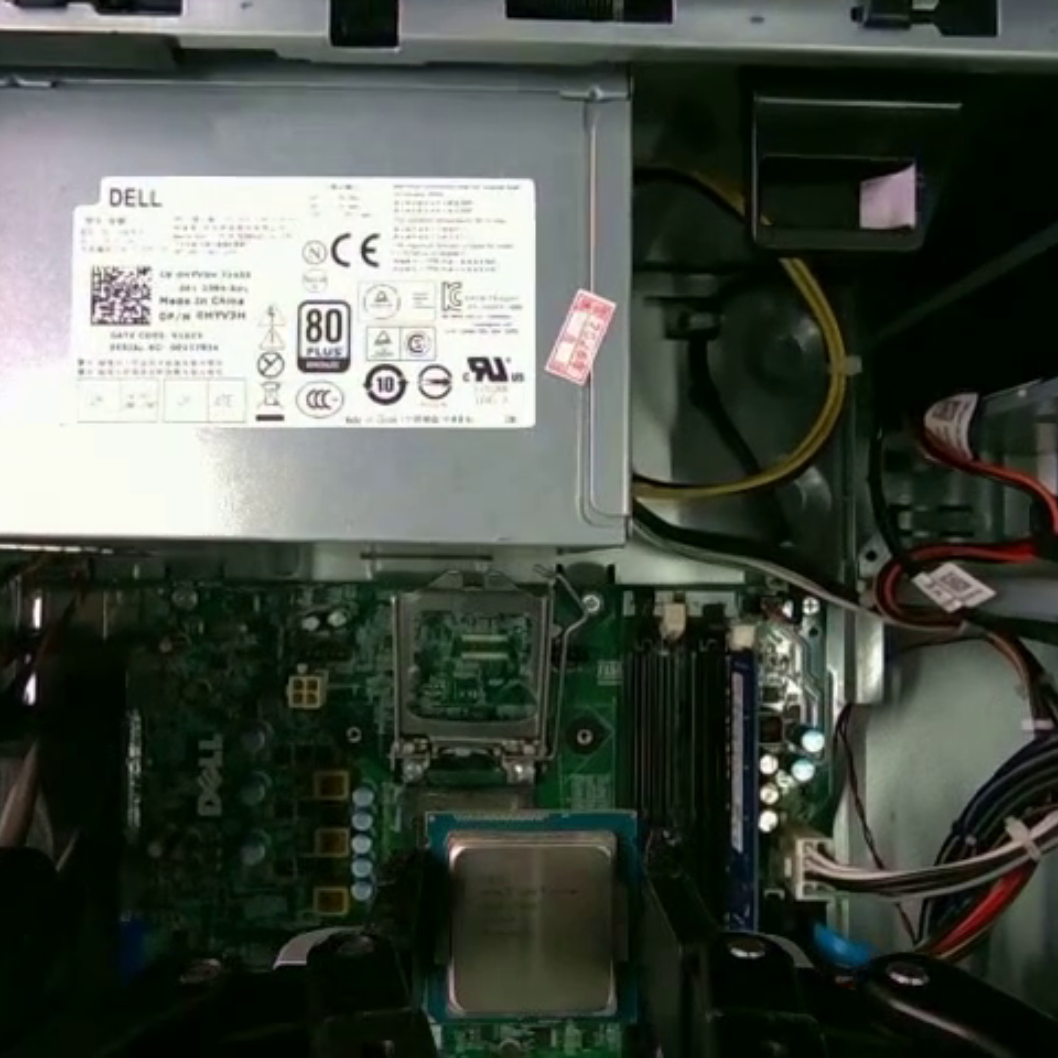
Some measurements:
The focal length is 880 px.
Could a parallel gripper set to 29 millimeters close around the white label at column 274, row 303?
no
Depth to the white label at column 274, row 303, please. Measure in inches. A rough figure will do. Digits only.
6
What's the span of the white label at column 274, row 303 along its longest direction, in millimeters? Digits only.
77
